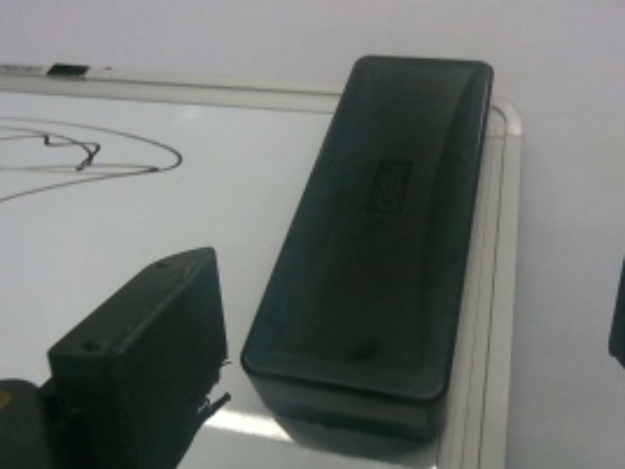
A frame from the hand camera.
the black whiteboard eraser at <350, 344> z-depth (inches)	5
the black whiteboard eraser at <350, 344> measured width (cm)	5
